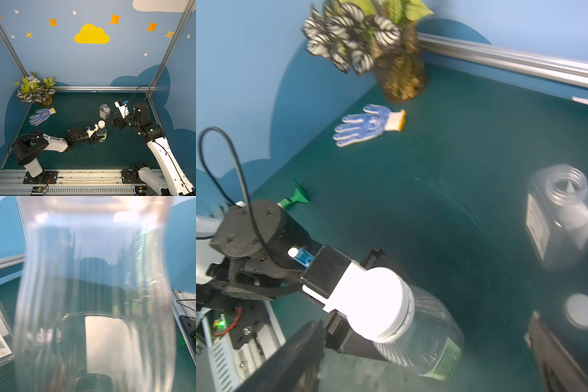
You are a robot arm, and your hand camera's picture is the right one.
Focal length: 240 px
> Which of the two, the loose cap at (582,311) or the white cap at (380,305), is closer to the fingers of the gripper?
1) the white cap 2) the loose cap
1) the white cap
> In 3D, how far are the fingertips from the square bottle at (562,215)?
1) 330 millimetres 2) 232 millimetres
2) 232 millimetres
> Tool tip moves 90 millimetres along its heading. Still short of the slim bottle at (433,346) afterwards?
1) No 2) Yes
1) No
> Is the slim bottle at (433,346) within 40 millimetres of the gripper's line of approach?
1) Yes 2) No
2) No
